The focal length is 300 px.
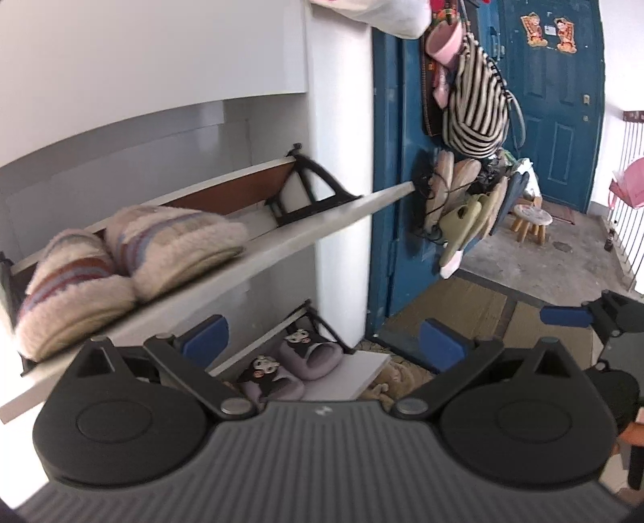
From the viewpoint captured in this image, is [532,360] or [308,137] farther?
[308,137]

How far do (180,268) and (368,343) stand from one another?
0.811 meters

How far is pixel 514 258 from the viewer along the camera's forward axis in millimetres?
1352

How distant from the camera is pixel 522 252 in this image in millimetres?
1403

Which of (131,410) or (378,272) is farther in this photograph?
(378,272)

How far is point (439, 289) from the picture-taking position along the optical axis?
119.2cm

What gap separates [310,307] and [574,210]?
256.6cm

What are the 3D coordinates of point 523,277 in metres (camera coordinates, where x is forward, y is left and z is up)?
(1.204, -0.965, -0.136)

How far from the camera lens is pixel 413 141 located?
710 mm

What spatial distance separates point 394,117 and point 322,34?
0.266m

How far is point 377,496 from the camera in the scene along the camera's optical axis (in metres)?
0.036

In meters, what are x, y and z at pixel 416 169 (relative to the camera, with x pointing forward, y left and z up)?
(0.760, -0.252, 0.216)

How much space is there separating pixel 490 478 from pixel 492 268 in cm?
148.9

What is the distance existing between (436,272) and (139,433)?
1188mm

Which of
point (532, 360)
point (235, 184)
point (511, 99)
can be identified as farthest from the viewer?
point (511, 99)

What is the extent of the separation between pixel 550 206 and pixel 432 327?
2.606 m

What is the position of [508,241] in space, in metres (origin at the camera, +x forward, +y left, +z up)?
(1.504, -1.083, 0.045)

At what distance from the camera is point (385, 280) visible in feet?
2.827

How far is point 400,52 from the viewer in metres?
0.566

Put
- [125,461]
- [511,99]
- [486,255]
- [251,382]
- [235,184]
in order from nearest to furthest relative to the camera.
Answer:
[125,461] → [235,184] → [251,382] → [511,99] → [486,255]

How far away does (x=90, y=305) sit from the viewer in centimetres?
14.3

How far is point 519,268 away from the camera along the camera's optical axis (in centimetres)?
127.4

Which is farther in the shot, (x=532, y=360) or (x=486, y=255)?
(x=486, y=255)
